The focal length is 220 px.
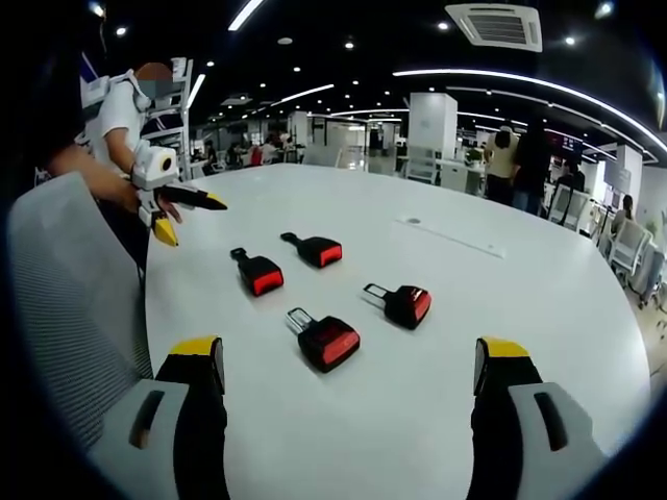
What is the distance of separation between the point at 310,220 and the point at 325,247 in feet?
0.74

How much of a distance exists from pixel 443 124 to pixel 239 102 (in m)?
5.68

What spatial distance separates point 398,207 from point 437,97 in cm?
504.1

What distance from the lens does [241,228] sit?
53.2 cm

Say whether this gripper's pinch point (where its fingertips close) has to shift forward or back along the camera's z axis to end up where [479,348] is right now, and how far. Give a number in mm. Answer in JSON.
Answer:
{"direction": "back", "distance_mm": 37}

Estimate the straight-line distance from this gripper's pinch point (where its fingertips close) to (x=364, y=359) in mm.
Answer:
107

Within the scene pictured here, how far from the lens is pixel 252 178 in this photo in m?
1.20

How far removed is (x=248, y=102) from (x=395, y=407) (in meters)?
7.54

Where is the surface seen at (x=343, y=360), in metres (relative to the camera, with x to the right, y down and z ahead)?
(0.002, 0.116, 0.206)

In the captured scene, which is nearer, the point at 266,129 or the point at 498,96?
the point at 498,96

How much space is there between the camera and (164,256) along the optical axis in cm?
38.3

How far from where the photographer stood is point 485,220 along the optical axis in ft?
2.24

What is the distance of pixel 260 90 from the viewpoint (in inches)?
186.98

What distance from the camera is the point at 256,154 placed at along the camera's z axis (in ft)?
14.64

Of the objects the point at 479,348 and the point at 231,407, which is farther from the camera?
the point at 231,407

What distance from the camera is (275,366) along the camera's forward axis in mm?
200

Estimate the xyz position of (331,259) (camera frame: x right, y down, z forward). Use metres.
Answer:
(-0.016, 0.021, 0.382)

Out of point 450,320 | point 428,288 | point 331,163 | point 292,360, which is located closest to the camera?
point 292,360

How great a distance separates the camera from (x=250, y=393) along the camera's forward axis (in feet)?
0.54

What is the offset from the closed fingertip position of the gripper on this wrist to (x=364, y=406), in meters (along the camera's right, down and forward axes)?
(0.017, 0.083, 0.037)

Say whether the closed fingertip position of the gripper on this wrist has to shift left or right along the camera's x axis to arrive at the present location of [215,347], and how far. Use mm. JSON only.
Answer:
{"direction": "left", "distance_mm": 66}

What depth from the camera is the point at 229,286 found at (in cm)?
31.5

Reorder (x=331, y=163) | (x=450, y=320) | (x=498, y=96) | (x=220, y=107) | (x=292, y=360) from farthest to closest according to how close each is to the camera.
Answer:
(x=220, y=107), (x=498, y=96), (x=331, y=163), (x=450, y=320), (x=292, y=360)

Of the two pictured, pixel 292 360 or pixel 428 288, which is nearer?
pixel 292 360

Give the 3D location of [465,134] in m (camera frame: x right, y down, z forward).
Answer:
(3.997, -3.641, 5.620)

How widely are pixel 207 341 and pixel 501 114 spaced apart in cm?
756.4

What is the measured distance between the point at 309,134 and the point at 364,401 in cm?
708.0
